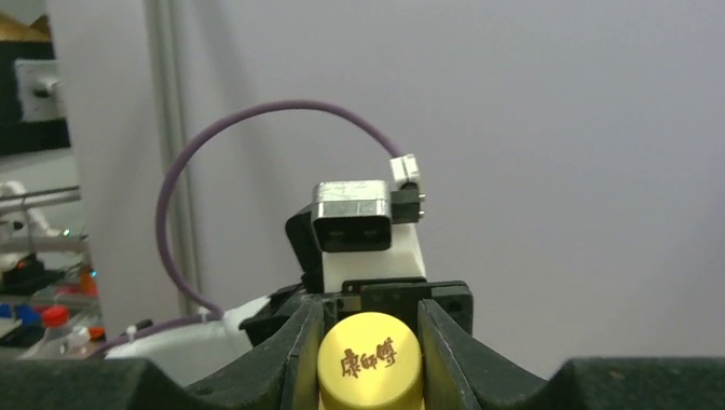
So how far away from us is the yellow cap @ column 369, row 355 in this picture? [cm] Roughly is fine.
The depth is 11cm.
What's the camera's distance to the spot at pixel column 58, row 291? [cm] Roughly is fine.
Looks like 144cm.
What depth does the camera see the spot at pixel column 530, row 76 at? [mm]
Depth: 586mm.
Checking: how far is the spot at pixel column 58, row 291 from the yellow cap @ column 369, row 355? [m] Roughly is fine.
Around 1.63m, point to point.
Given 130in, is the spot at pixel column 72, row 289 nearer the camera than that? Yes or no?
Yes.
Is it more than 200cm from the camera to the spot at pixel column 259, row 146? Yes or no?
No.
